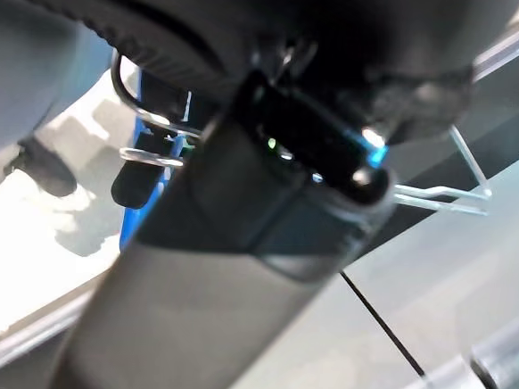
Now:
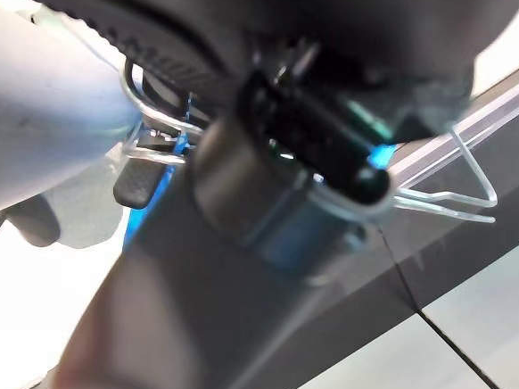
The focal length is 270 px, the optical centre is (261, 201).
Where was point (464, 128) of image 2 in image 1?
hidden
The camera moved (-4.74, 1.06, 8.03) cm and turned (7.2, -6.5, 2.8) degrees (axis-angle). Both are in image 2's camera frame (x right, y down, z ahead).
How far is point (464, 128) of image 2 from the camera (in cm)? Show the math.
Match in image 1: hidden, so can't triangulate
Depth ~ 48.4 cm
